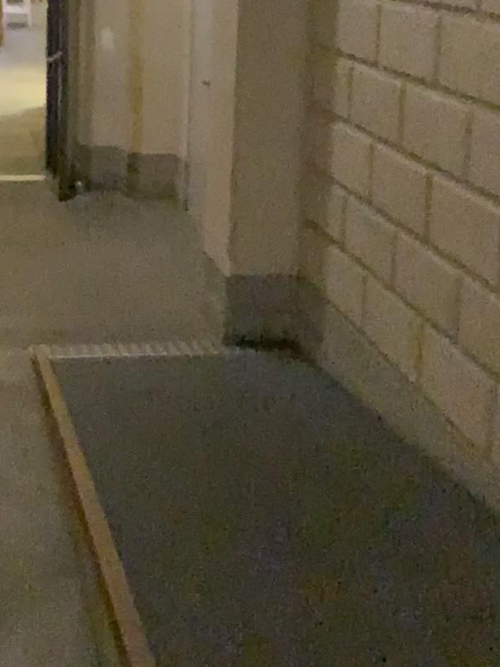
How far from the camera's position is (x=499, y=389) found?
4.36 metres

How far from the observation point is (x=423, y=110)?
486cm

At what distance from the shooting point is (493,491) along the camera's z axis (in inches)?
176

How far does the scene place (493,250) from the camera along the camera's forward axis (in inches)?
171

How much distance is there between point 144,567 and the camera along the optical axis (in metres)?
3.82
